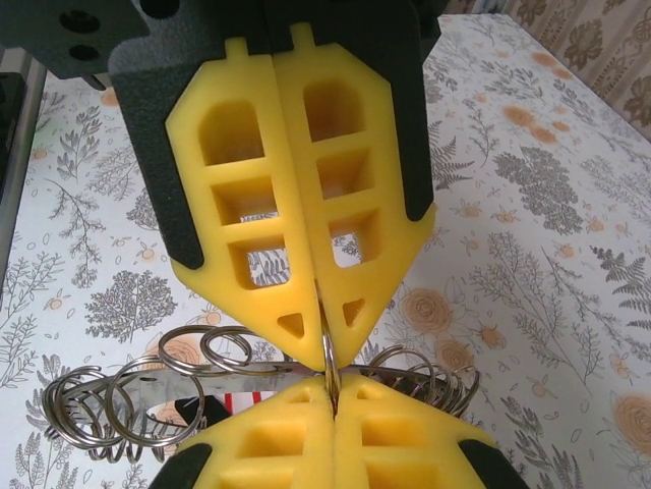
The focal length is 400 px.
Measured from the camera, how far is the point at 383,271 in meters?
0.08

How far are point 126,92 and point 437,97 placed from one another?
19.92 inches

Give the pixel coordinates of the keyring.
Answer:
(328, 357)

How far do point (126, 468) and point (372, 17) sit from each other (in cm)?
27.0

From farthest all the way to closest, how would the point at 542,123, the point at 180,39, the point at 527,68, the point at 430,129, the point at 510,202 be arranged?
the point at 527,68, the point at 542,123, the point at 430,129, the point at 510,202, the point at 180,39

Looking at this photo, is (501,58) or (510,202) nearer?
(510,202)

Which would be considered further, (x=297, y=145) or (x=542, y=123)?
(x=542, y=123)

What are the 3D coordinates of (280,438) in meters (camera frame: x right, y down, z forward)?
(-0.009, 0.035, 0.071)

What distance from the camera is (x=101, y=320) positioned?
284 mm

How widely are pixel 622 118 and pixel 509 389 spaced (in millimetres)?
452

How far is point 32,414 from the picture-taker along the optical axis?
0.24 m

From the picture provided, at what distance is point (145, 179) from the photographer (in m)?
0.07

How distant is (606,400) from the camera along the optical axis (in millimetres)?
291

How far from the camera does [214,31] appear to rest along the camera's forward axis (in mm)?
63

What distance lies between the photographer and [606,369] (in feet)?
1.00

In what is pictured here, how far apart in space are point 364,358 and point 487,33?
1.964ft

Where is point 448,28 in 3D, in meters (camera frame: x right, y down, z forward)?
(0.192, -0.347, 0.633)

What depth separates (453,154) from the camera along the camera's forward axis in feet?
1.45
